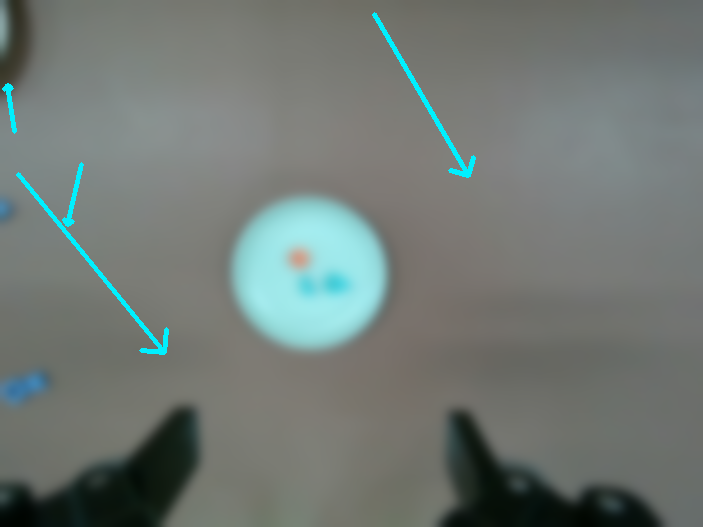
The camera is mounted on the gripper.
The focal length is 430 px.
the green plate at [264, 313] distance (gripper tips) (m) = 0.420
